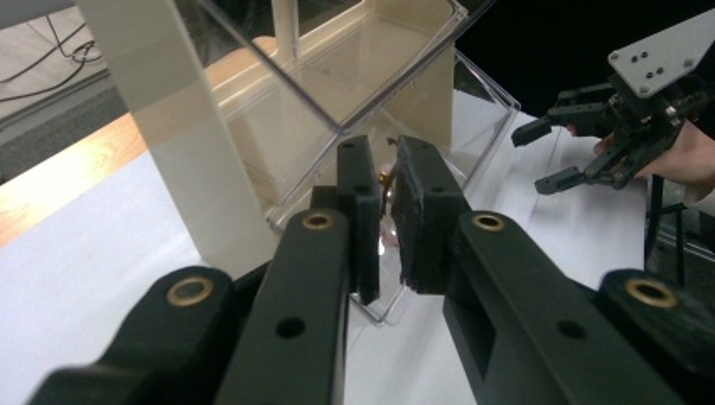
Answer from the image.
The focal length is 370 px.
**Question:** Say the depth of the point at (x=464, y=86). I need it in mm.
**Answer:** It's about 375 millimetres away.

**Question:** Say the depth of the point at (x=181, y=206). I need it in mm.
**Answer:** It's about 259 millimetres away.

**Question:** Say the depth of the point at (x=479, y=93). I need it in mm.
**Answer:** It's about 377 millimetres away.

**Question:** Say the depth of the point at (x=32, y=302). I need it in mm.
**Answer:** It's about 283 millimetres away.

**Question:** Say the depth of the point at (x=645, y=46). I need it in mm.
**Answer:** It's about 306 millimetres away.

